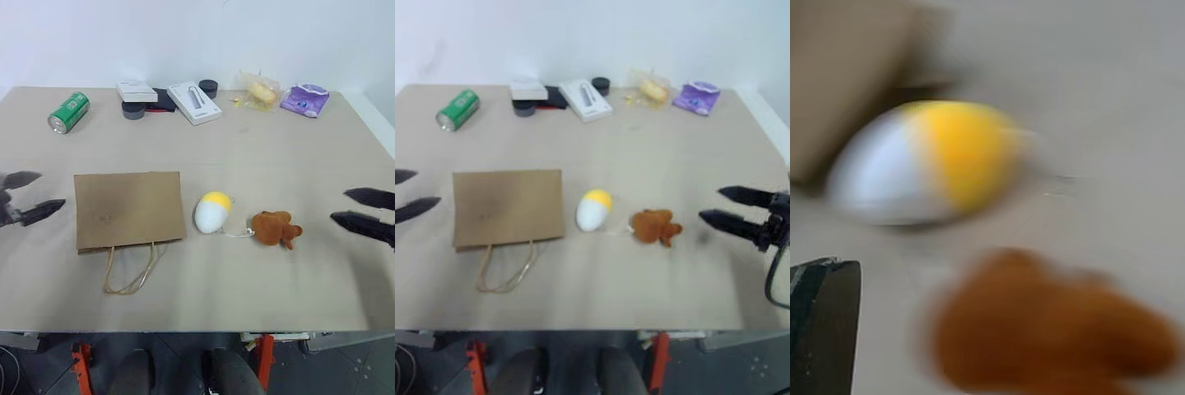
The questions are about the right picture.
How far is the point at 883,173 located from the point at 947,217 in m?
0.042

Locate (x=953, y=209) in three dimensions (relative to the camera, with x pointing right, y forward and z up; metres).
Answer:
(-0.017, 0.273, -0.006)

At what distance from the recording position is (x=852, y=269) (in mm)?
95

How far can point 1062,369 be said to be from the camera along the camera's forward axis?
17.8 cm

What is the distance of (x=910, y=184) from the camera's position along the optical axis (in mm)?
261

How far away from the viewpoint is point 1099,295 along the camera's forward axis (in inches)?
7.61

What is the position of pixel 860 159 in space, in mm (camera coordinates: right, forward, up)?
(-65, 277, 19)

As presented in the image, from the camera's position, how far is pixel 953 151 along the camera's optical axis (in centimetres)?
25.8

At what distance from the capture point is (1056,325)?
7.25 inches

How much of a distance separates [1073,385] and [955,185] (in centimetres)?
11.9

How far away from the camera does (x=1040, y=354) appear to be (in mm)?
180

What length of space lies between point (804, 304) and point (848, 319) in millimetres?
19

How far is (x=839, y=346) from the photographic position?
0.084m

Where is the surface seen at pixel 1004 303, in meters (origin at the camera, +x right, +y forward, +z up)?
(0.006, 0.191, -0.038)

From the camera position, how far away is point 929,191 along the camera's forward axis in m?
0.261

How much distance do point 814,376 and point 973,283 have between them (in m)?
0.133

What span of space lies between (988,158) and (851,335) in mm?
177
